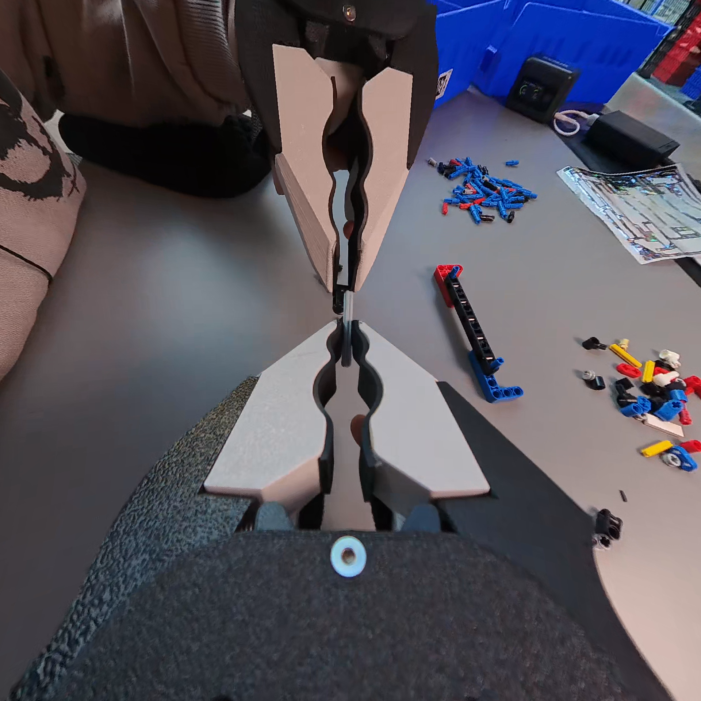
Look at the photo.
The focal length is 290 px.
Which is closer to the camera if you compare the grey table at (171, 265) and the grey axle at (347, 307)? the grey axle
How do point (402, 238) and point (58, 375) compare, which is closer to the camera? point (58, 375)
Range to point (104, 525)? Spell it out. fourteen centimetres
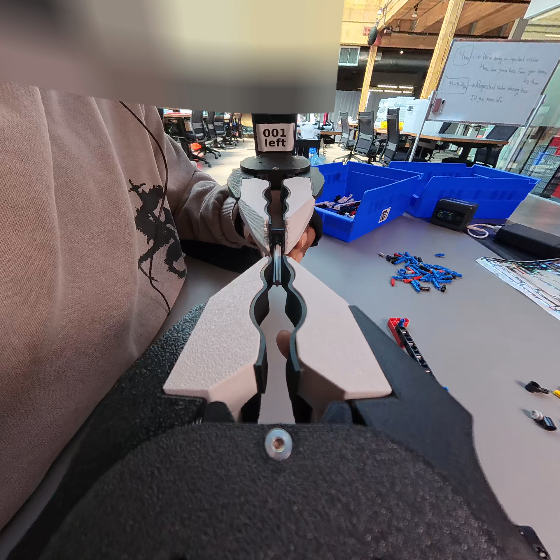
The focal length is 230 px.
Which is closer to the camera if you compare point (365, 158) and point (537, 71)? point (537, 71)
How do point (332, 324) and point (474, 125) compare, which is closer to the camera? point (332, 324)
Range to point (504, 58)? Spell it out. two hundred nine centimetres
